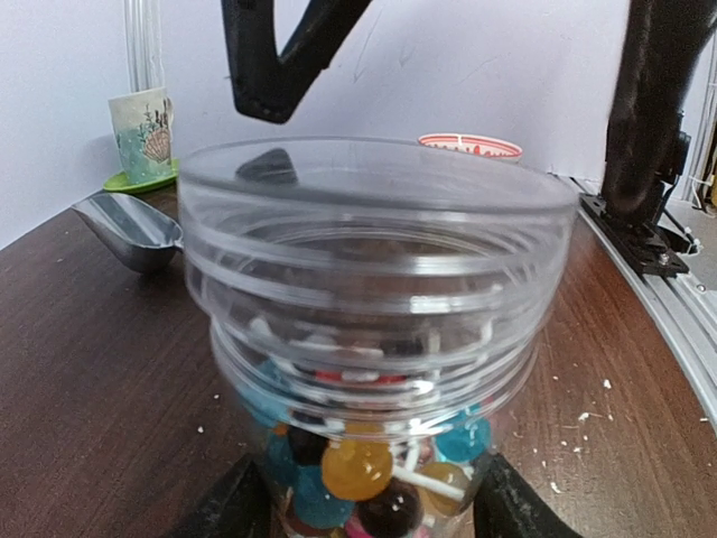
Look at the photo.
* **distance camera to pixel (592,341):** 0.21m
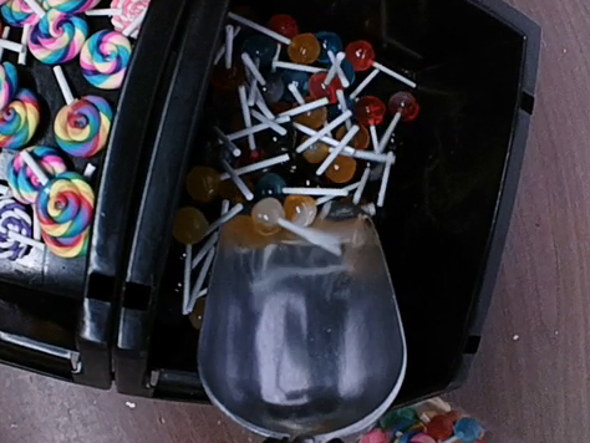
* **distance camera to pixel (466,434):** 0.19m
